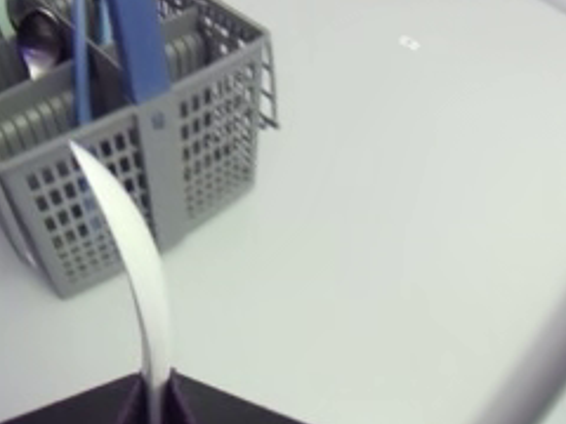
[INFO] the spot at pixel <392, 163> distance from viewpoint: 377 millimeters
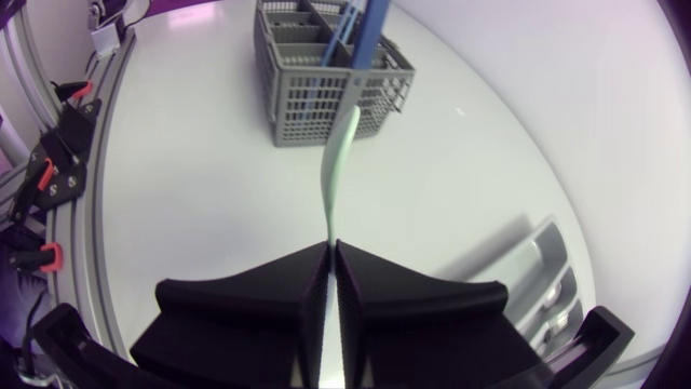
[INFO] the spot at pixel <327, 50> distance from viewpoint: 240 millimeters
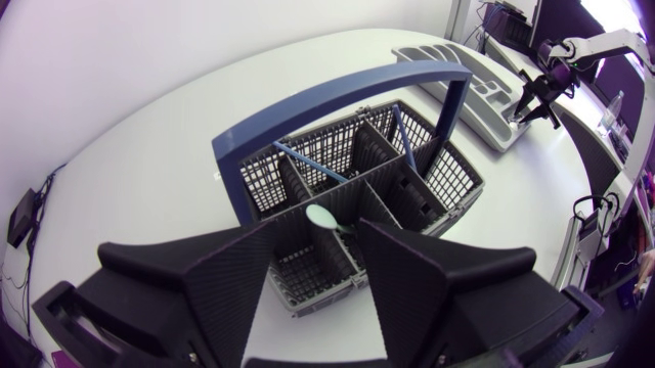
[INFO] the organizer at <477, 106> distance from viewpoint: 426 millimeters
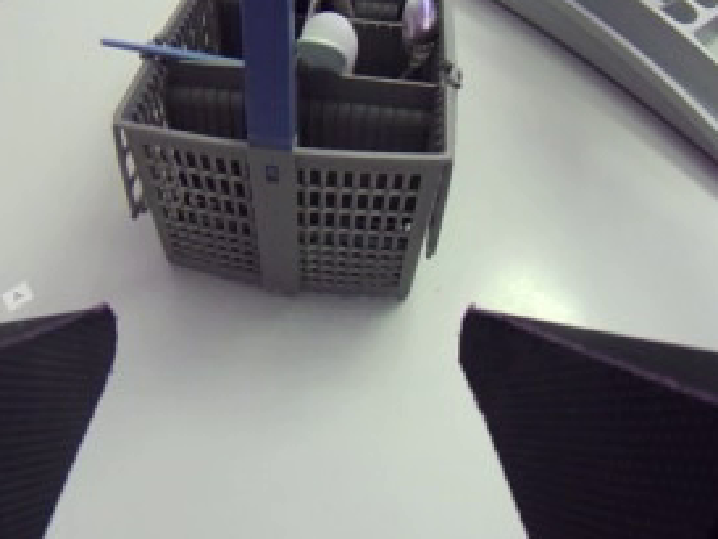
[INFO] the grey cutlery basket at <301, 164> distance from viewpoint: 243 millimeters
